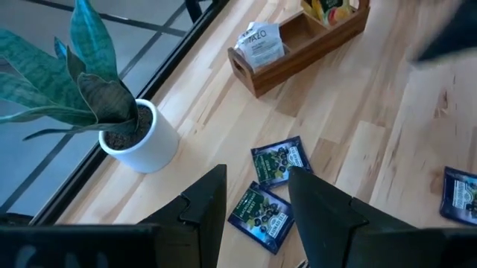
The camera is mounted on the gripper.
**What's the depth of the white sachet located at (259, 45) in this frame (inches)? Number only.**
15.2

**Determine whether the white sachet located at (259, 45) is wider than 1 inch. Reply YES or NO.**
YES

